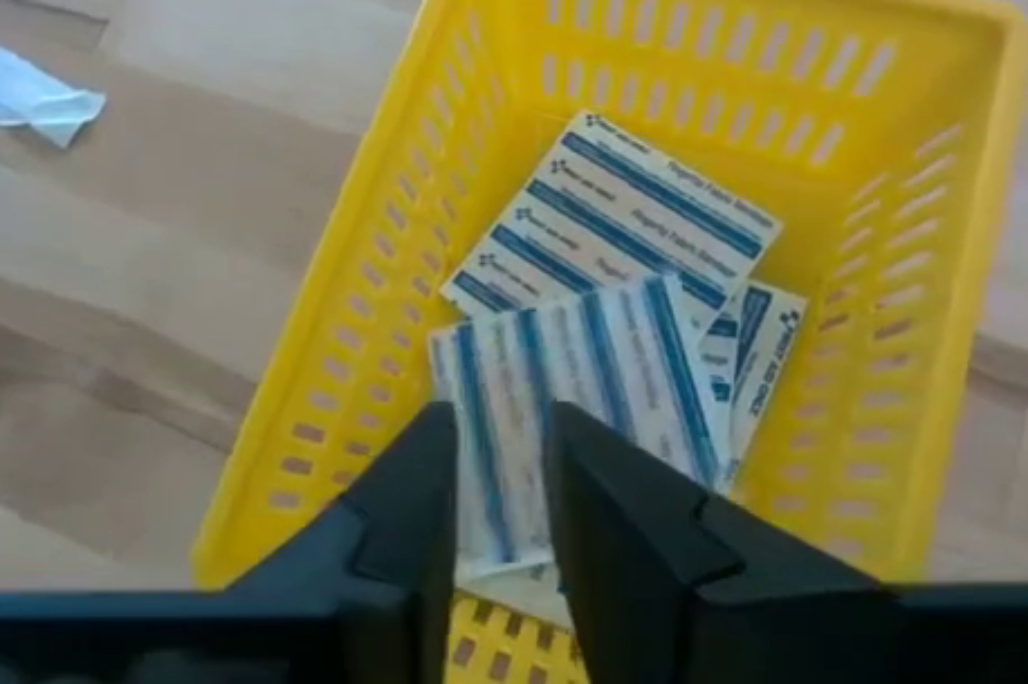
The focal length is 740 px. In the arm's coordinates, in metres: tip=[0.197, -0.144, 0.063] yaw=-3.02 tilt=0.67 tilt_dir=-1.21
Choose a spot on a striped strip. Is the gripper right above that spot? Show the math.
Striped strip: pixel (616, 164)
Where the gripper would land: (542, 473)
Gap right in the picture: about 0.022 m
Gap up in the picture: about 0.079 m
Picture right, in the arm's axes = (cos(yaw), sin(yaw)) = (cos(-3.02), sin(-3.02)) = (-0.993, -0.121)
Picture up, in the arm's axes = (-sin(yaw), cos(yaw)) = (0.121, -0.993)
Move = gap right * picture right + gap up * picture up = 0.022 * (-0.993, -0.121) + 0.079 * (0.121, -0.993) = (-0.012, -0.081) m
Target = tip + move = (0.197, -0.144) + (-0.012, -0.081) = (0.185, -0.225) m
Distance to move = sqrt((-0.012)^2 + (-0.081)^2) = 0.082 m
Lined up (within 0.02 m)? 0.082 >= 0.02, so no
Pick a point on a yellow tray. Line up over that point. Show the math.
Yellow tray: pixel (824, 81)
Where the gripper would land: (542, 473)
Gap right in the picture: about 0.066 m
Gap up in the picture: about 0.083 m
Picture right, in the arm's axes = (cos(yaw), sin(yaw)) = (cos(-3.02), sin(-3.02)) = (-0.993, -0.121)
Picture up, in the arm's axes = (-sin(yaw), cos(yaw)) = (0.121, -0.993)
Move = gap right * picture right + gap up * picture up = 0.066 * (-0.993, -0.121) + 0.083 * (0.121, -0.993) = (-0.055, -0.090) m
Target = tip + move = (0.197, -0.144) + (-0.055, -0.090) = (0.142, -0.234) m
Distance to move = sqrt((-0.055)^2 + (-0.090)^2) = 0.105 m
Lined up before the move (within 0.02 m)? 0.105 >= 0.02, so no
